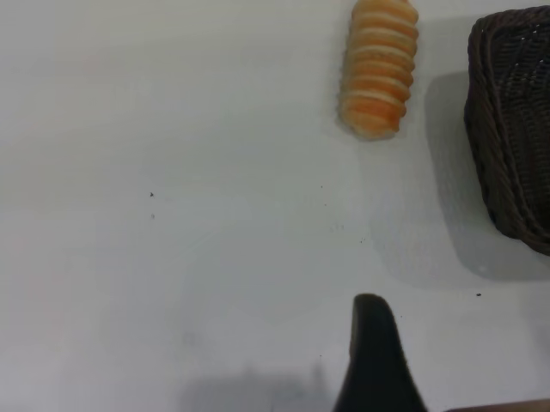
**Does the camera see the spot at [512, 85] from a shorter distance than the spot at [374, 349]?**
No.

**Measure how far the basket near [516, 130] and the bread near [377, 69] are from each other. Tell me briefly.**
Roughly 13.8 cm.

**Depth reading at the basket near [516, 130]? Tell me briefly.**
Depth: 48.0 cm.

